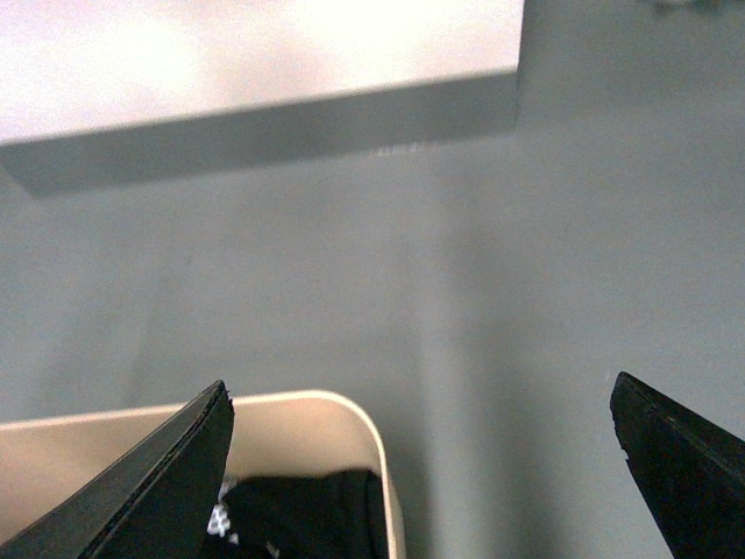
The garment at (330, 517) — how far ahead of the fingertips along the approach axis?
Approximately 185 millimeters
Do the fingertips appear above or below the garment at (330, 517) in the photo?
Above
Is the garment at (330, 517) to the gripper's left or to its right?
Left
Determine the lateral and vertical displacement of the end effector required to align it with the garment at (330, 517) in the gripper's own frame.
Left 48 millimeters and down 329 millimeters
